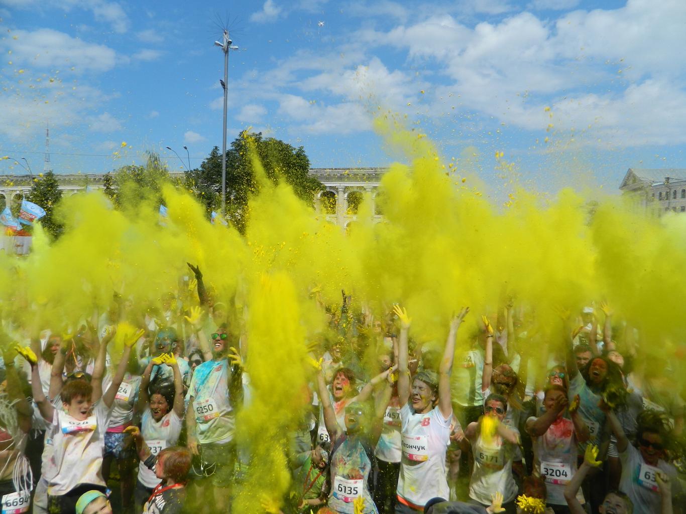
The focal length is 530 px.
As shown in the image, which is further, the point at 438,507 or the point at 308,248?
the point at 308,248

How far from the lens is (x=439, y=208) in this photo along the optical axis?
545 cm

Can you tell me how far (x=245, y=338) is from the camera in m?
4.31

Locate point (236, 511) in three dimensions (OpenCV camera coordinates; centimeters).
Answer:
(-68, 163, 341)

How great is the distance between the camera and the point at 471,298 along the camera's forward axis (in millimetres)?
4891

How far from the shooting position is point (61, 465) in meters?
3.26

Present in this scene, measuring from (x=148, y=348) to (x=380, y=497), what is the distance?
8.79 feet

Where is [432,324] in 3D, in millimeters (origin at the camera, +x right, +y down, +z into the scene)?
(816, 617, 4859)

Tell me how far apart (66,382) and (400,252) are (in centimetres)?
348

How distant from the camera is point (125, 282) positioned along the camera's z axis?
689 cm

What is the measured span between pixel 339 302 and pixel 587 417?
5.27 m

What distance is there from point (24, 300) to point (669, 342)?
18.8 ft

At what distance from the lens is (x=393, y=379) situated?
12.2 ft

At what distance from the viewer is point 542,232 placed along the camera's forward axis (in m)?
5.43

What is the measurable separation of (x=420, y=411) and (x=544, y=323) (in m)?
1.82

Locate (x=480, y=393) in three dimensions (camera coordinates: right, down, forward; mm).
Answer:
(1140, 1138, 4430)

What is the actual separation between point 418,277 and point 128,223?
528 cm

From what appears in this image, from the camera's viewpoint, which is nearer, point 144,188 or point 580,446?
point 580,446

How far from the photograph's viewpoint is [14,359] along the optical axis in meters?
4.06

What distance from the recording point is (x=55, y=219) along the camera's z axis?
9.45 m

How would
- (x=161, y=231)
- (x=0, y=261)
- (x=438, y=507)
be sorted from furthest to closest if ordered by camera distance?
(x=161, y=231) > (x=0, y=261) > (x=438, y=507)

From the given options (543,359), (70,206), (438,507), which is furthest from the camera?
(70,206)

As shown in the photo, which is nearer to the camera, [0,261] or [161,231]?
[0,261]
